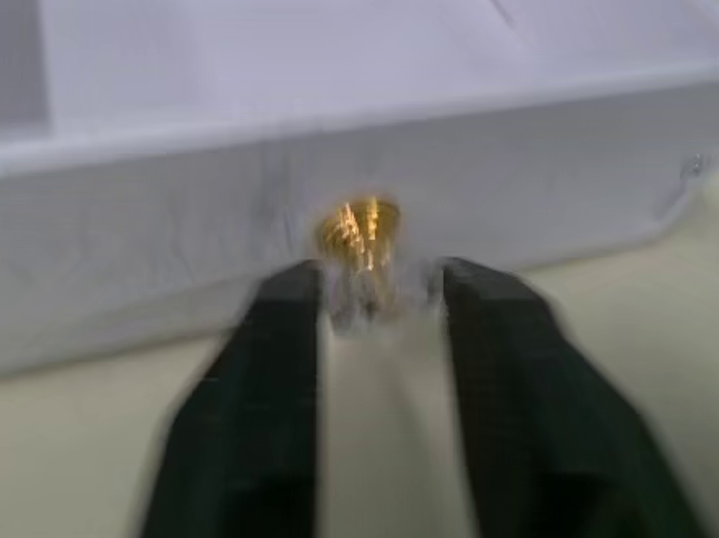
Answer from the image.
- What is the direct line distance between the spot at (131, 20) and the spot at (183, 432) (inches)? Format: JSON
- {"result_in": 4.6}
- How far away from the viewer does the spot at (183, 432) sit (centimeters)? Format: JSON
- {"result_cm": 6.7}
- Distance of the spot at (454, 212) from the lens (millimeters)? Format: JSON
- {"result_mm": 105}
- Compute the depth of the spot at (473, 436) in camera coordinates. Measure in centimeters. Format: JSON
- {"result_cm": 7.8}
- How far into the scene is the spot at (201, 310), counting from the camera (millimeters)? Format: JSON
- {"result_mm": 104}
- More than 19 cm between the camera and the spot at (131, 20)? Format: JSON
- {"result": false}
